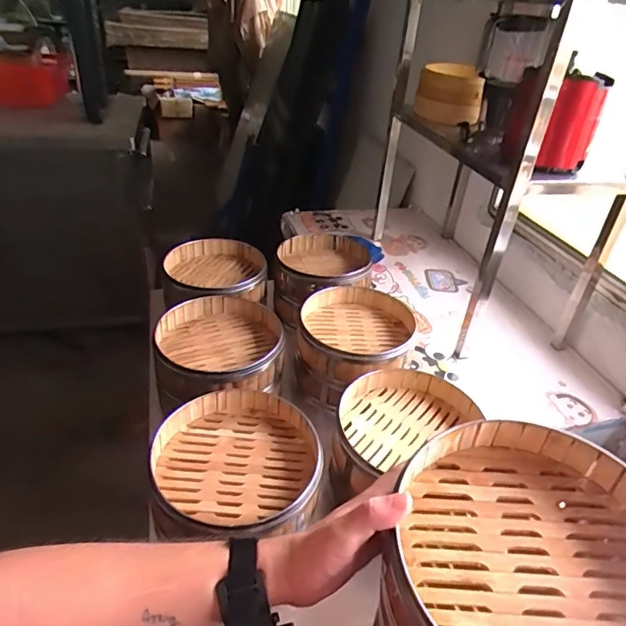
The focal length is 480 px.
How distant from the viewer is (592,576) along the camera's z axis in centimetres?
35.8

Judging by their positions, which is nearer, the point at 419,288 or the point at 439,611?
the point at 439,611

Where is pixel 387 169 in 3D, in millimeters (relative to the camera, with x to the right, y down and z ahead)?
(263, -504, 1664)

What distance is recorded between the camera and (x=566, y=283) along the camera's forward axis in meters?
1.365

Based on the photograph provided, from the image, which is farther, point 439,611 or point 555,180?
point 555,180

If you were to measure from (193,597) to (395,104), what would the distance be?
5.257 feet

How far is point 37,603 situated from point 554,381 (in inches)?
46.41

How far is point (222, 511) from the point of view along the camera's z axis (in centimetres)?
57.0

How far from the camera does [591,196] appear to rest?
1078 mm

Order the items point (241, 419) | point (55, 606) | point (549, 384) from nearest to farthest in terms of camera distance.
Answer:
1. point (55, 606)
2. point (241, 419)
3. point (549, 384)

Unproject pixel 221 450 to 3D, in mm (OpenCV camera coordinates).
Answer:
(-122, 184, 643)

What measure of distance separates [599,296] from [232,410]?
1.018 metres

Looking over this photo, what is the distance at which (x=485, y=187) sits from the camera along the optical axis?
1678 mm

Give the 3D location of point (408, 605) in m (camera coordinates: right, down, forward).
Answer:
(0.065, 0.200, 0.332)

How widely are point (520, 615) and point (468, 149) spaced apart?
3.744 feet

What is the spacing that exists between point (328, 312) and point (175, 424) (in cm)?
37.8

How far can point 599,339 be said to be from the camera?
127.4 centimetres

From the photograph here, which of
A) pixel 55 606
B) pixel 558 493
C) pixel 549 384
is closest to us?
pixel 55 606

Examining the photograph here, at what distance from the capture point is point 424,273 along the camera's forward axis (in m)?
1.631

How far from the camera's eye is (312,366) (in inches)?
32.19

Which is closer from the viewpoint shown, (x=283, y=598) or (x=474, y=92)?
(x=283, y=598)

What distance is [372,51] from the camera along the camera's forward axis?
252.9 cm

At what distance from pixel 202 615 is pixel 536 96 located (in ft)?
3.187
